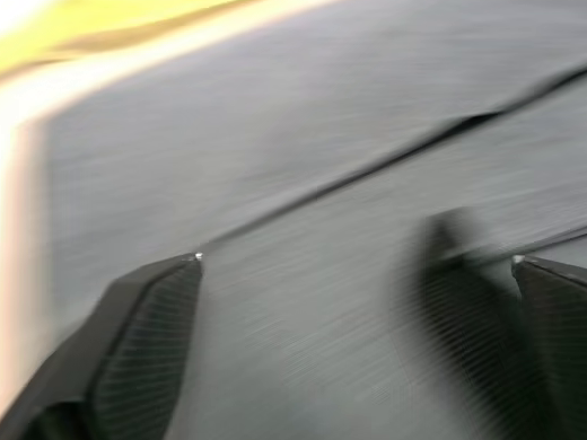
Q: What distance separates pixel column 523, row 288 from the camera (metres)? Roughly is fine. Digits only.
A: 0.09
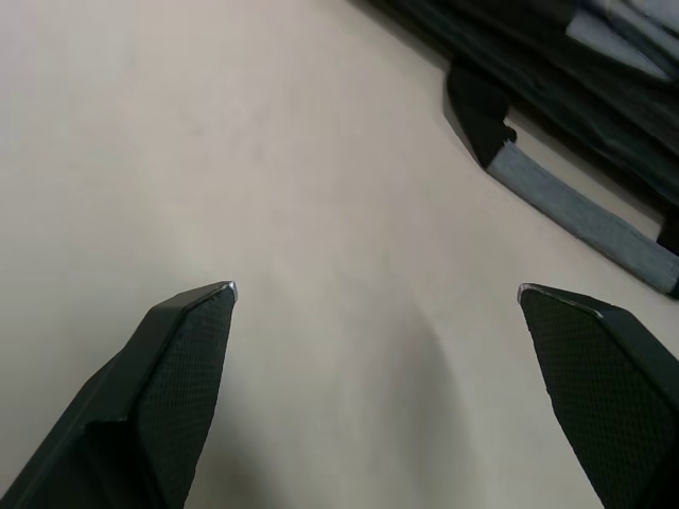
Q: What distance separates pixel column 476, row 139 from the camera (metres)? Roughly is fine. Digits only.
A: 0.19
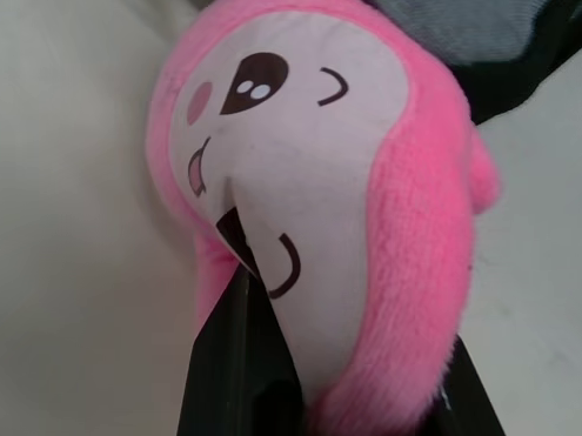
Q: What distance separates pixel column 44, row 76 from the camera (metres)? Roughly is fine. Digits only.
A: 0.12
